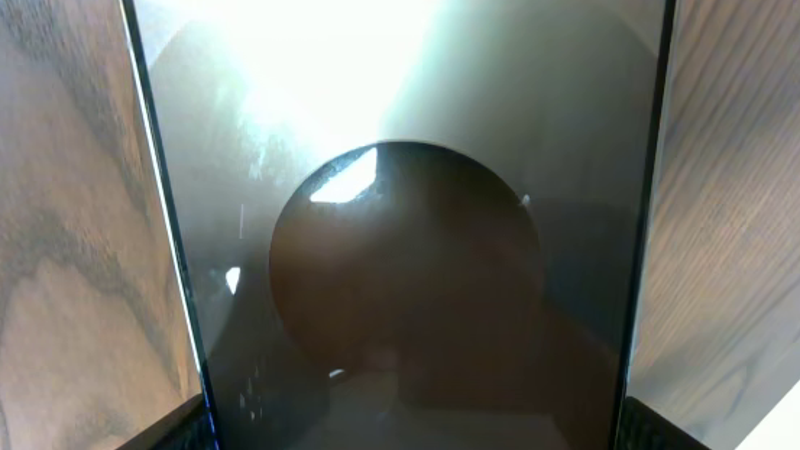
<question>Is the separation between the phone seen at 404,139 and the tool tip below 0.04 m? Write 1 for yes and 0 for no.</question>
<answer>0</answer>
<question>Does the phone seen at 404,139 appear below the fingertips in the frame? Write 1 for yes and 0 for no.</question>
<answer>0</answer>
